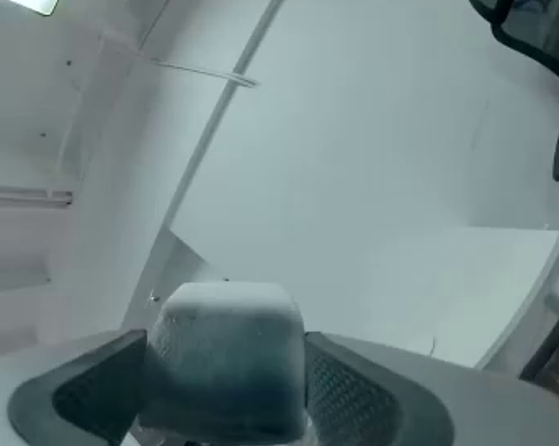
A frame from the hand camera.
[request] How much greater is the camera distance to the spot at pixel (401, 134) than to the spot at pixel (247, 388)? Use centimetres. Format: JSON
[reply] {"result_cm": 33}
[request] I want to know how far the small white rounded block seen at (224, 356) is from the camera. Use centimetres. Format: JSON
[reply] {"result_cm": 10}
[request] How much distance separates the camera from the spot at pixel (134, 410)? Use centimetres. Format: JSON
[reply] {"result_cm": 8}
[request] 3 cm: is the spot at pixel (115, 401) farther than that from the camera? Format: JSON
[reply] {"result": true}
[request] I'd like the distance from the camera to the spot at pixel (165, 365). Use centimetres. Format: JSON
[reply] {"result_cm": 9}
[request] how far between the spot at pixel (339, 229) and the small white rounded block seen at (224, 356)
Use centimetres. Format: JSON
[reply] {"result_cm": 39}
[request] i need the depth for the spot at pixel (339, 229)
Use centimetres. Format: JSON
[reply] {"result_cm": 47}
